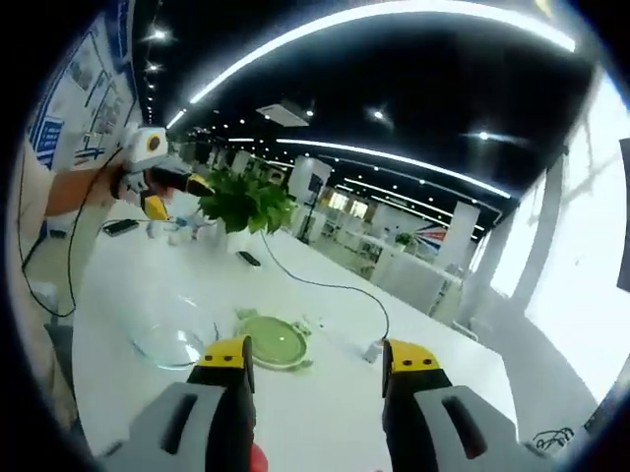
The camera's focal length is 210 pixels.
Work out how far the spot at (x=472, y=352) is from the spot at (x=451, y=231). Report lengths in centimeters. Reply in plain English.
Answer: The distance from the spot at (x=472, y=352) to the spot at (x=451, y=231) is 466 cm.
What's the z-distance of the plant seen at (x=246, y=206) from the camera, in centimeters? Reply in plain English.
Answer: Measured from the camera, the plant seen at (x=246, y=206) is 65 cm away.
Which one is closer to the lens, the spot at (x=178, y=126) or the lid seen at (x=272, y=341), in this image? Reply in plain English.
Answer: Measured from the camera, the closer of the spot at (x=178, y=126) and the lid seen at (x=272, y=341) is the lid seen at (x=272, y=341).
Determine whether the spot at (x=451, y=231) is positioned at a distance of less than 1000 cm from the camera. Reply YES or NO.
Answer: YES
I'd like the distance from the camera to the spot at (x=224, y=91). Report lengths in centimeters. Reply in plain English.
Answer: The distance between the lens and the spot at (x=224, y=91) is 315 cm.
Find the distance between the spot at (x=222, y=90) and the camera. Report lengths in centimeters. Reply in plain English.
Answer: The estimated depth of the spot at (x=222, y=90) from the camera is 311 cm.
